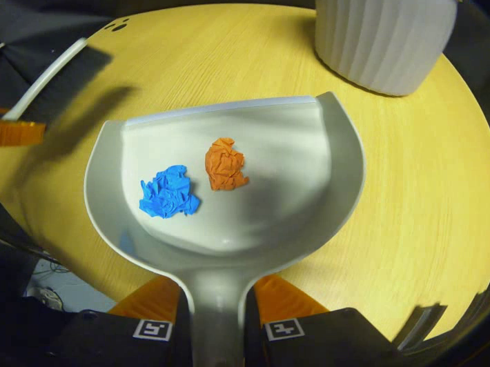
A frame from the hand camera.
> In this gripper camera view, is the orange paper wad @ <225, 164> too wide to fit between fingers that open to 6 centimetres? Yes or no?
no
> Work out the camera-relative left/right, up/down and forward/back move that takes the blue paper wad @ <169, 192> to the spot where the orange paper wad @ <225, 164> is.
right by 4.2 centimetres; up by 2.3 centimetres; forward by 0.0 centimetres
